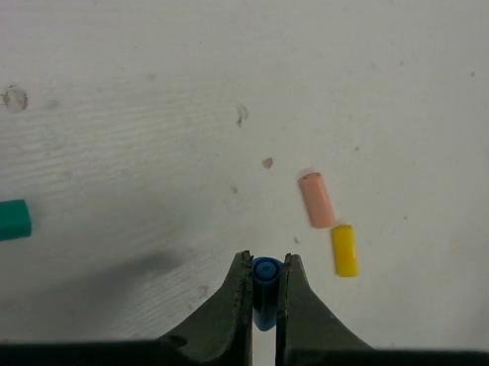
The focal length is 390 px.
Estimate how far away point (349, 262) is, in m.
0.233
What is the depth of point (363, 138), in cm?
24.9
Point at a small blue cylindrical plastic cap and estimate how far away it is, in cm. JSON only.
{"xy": [264, 273], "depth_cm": 11.8}
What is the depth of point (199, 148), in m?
0.173
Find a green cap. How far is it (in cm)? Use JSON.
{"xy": [1, 221], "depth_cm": 12.0}
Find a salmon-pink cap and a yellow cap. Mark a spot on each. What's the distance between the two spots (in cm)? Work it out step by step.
Salmon-pink cap: at (319, 199), depth ≈ 21.4 cm
Yellow cap: at (344, 251), depth ≈ 23.2 cm
Difference across the image ≈ 3.6 cm
Depth difference = 23.2 − 21.4 = 1.8 cm
Straight-line distance = √(difference across the image² + depth difference²) = √(3.6² + 1.8²) = 4.0 cm
